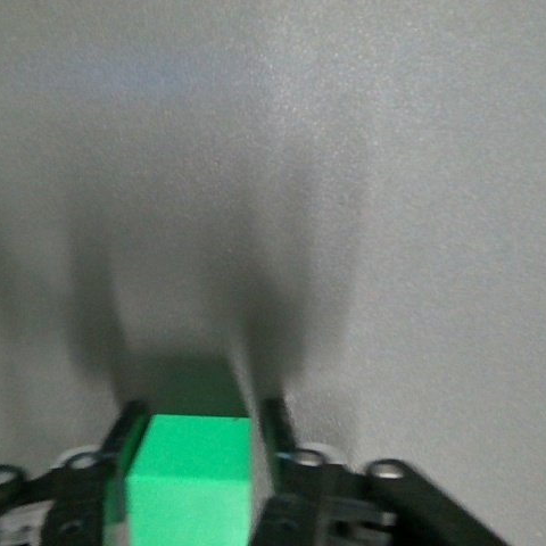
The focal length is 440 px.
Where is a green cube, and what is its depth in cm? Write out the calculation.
Position in the image: (188, 482)
Edge pixels: (127, 480), (249, 480)
Size in pixels = 249 − 127 = 122 px
Real size ≈ 3.4 cm
Distance = focal length × real size / size in pixels = 440 × 3.4 / 122 = 12.3 cm
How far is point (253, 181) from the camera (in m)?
0.136
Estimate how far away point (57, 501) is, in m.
0.094
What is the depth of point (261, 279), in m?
0.142
